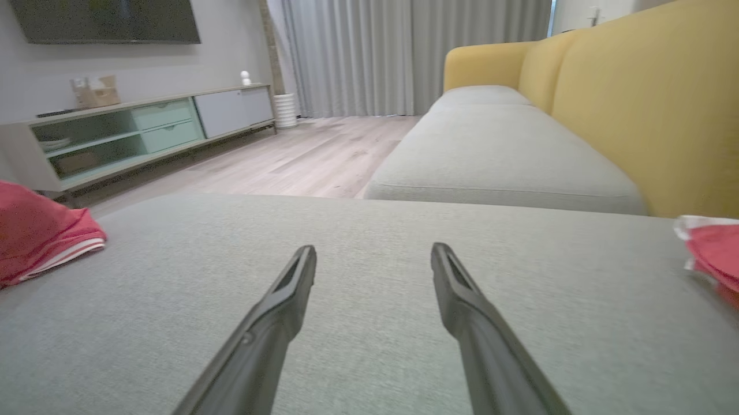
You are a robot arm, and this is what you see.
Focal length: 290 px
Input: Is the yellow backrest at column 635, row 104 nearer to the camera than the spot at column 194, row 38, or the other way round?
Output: The yellow backrest at column 635, row 104
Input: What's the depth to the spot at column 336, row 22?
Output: 3.32 metres
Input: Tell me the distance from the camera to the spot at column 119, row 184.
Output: 1.95 metres
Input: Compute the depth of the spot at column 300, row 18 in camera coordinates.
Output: 3.42 metres
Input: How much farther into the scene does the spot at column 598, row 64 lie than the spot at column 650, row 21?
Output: 0.23 metres
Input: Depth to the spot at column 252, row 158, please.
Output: 2.26 metres
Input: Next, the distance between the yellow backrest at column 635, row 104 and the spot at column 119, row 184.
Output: 2.71 metres
